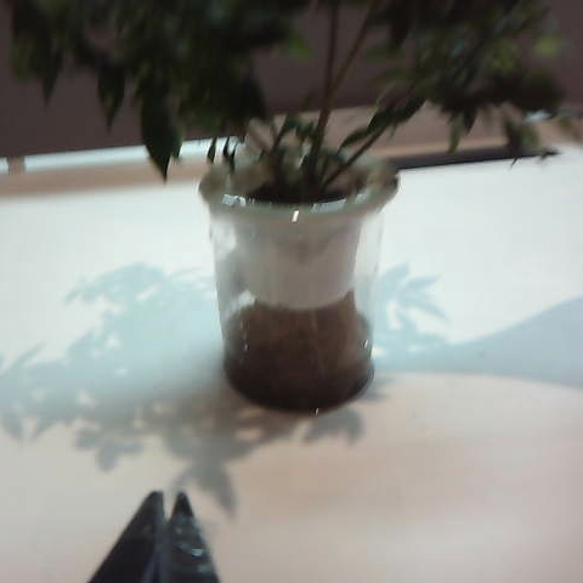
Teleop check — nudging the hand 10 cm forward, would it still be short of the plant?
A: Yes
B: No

A

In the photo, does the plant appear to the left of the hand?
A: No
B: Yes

A

